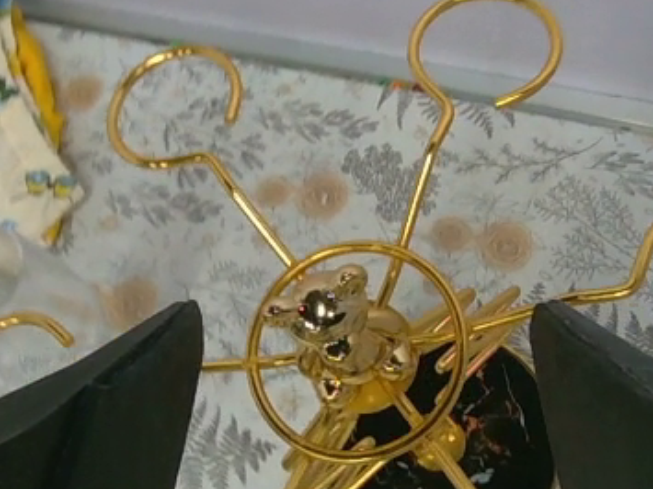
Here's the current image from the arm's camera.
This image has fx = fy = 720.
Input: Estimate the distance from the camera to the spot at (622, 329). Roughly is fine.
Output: about 0.48 m
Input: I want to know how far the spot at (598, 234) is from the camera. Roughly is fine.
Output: about 0.51 m
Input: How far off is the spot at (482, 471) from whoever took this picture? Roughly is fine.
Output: about 0.45 m
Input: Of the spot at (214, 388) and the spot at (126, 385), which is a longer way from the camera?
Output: the spot at (214, 388)
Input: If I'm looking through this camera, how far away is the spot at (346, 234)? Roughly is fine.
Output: about 0.55 m
